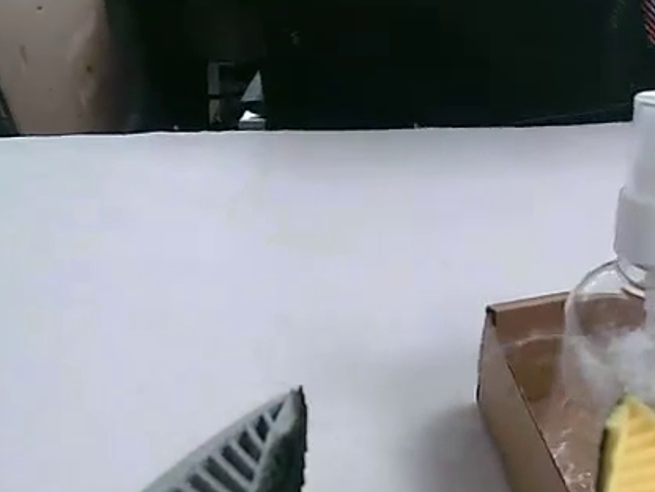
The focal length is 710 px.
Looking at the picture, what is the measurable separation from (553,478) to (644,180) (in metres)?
0.091

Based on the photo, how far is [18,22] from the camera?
109.9 centimetres

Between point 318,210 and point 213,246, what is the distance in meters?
0.061

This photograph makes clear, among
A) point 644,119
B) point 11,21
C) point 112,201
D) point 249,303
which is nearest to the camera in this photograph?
point 644,119

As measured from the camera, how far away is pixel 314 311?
0.328 metres

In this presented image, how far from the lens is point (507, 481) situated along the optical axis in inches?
10.05

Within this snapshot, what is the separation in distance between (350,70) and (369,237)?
29.8cm

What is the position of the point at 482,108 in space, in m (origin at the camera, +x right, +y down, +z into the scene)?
(0.138, -0.123, 0.630)

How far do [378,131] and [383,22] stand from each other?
168 mm

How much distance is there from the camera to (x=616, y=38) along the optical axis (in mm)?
571

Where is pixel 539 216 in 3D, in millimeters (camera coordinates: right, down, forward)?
(113, -16, 375)

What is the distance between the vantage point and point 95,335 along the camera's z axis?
32.3 cm

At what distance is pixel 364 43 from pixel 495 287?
0.330 m

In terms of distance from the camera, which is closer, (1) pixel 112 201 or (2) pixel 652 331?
(2) pixel 652 331

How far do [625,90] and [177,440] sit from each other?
511 mm

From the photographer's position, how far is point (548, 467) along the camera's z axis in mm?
208

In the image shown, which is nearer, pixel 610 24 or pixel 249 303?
pixel 249 303

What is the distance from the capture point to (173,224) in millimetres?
384

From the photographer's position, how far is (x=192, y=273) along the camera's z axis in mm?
353

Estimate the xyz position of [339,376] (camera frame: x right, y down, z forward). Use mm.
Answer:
(5, 55, 298)

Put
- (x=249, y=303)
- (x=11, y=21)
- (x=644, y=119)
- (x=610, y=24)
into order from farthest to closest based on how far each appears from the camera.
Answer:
(x=11, y=21) > (x=610, y=24) > (x=249, y=303) > (x=644, y=119)

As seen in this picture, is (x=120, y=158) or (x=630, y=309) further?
(x=120, y=158)

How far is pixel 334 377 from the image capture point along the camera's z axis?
29.7 centimetres
